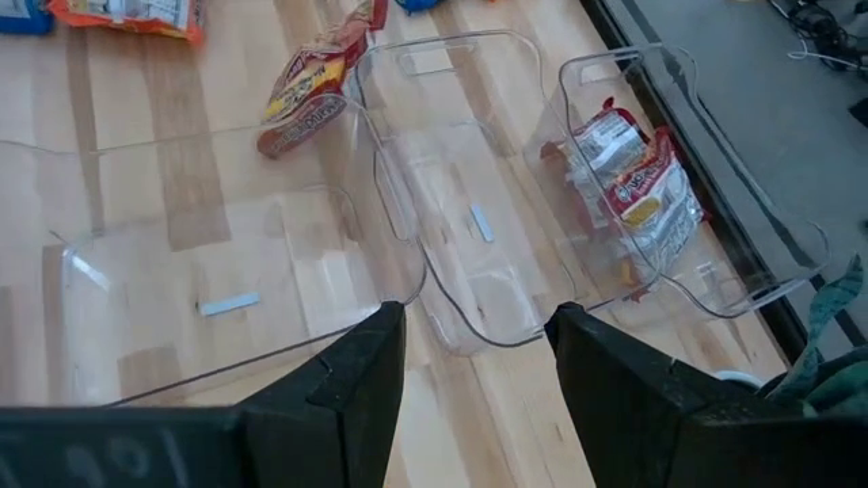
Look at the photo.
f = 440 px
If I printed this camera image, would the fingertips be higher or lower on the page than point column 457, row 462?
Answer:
higher
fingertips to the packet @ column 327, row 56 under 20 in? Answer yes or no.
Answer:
yes
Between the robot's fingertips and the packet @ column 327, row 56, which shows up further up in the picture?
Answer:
the packet @ column 327, row 56
